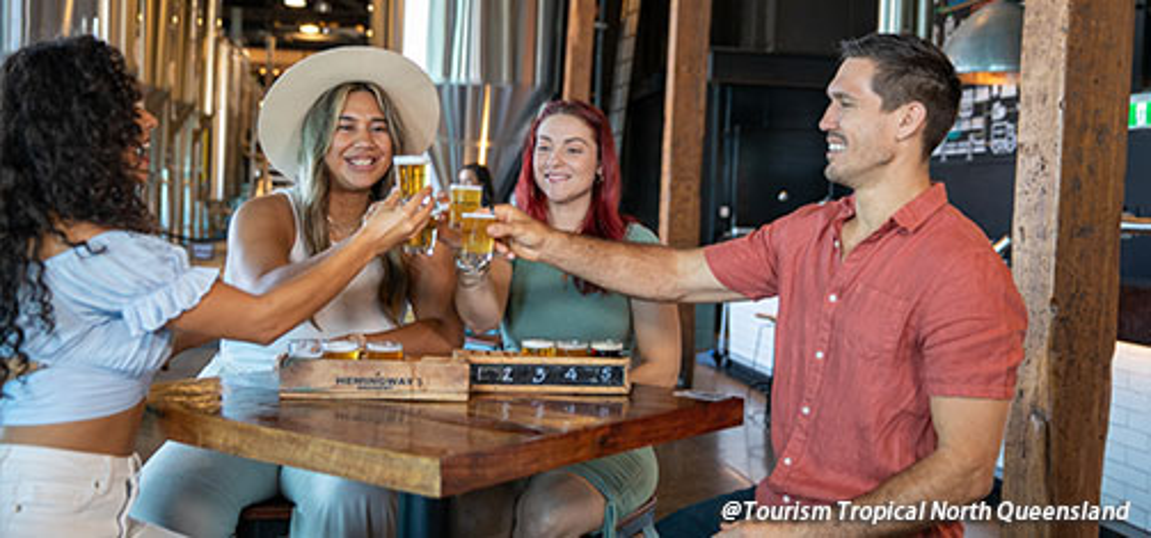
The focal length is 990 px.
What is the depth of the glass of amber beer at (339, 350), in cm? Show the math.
Opposite edges: (323, 349), (361, 350)
Physical size ≈ 7.6 cm
Size in pixels = √((361 − 323)² + (350 − 349)²) = 38 px
Distance = focal length × physical size ÷ size in pixels = 990 × 7.6 ÷ 38 = 198.0 cm
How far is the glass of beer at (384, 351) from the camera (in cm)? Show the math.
Opposite edges: (364, 350), (403, 351)
Physical size ≈ 8.1 cm
Size in pixels = √((403 − 364)² + (351 − 350)²) = 39 px
Distance = focal length × physical size ÷ size in pixels = 990 × 8.1 ÷ 39 = 205.6 cm
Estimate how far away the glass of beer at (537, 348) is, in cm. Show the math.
Opposite edges: (520, 347), (556, 347)
Physical size ≈ 7.5 cm
Size in pixels = 556 − 520 = 36 px
Distance = focal length × physical size ÷ size in pixels = 990 × 7.5 ÷ 36 = 206.2 cm
